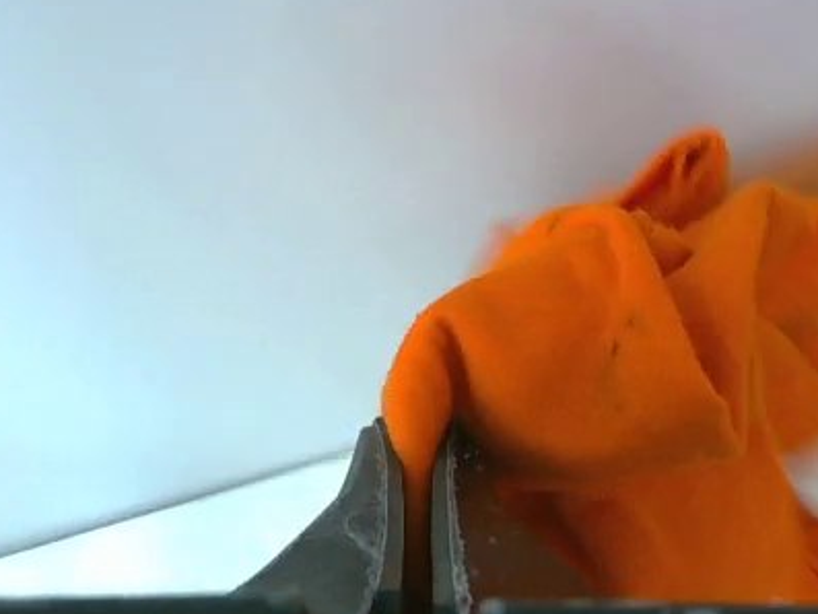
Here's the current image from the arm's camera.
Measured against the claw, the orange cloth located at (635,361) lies right.
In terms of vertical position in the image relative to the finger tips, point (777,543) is further down.
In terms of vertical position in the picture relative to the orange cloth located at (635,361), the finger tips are further down.
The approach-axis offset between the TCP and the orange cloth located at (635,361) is 1.3 cm.
